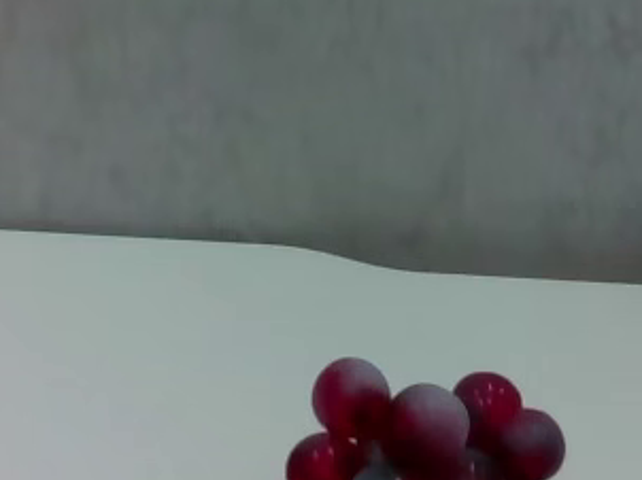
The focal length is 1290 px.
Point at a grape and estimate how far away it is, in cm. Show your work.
Pixel: (351, 387)
Opposite edges: (347, 437), (354, 359)
Size in the image = √((354 − 347)² + (437 − 359)²) = 78 px
Actual size ≈ 1.8 cm
Depth = focal length × actual size / size in the image = 1290 × 1.8 / 78 = 29.8 cm
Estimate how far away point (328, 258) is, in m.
0.567
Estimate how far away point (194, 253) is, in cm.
55.9
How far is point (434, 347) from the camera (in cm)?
48.5
